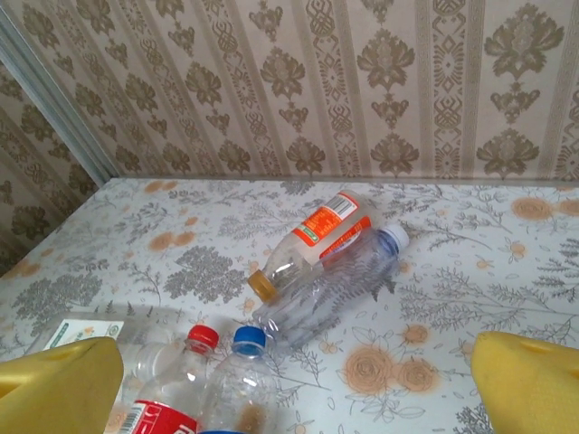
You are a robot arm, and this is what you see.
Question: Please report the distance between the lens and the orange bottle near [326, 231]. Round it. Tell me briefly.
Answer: Somewhere near 38 centimeters.

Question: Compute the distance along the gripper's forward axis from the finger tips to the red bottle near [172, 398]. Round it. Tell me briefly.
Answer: 13 centimeters forward.

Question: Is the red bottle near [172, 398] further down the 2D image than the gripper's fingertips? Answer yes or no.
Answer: Yes.

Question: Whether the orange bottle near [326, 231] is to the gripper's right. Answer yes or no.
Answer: Yes.

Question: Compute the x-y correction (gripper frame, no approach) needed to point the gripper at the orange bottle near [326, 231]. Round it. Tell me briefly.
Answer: Go 4 centimeters right and 10 centimeters down.

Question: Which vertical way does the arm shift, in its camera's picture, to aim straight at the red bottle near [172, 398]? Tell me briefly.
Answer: Head down to aim at the red bottle near [172, 398].

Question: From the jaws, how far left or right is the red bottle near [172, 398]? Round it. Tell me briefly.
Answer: 10 centimeters left, more or less.

